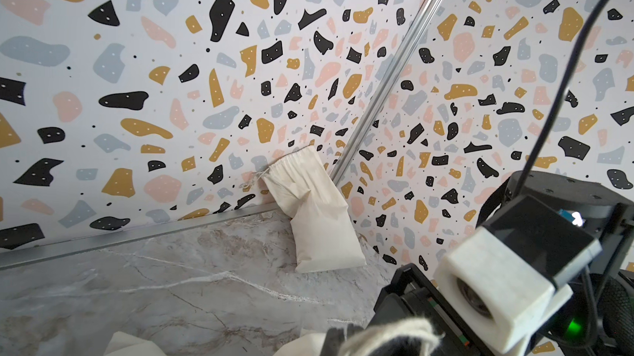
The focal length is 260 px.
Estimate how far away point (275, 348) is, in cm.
40.1
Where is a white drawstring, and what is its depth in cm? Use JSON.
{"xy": [352, 353], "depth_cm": 7.5}
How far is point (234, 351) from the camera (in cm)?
36.7
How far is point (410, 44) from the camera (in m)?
0.686
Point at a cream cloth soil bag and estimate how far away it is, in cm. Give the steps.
Position in the image: (309, 198)
Edges: (290, 154), (333, 268)
Size in the image = √((333 − 290)² + (268 − 154)²) = 122 px
Physical size ≈ 27.1 cm
Distance = focal length × physical size / size in the image = 260 × 27.1 / 122 = 57.8 cm
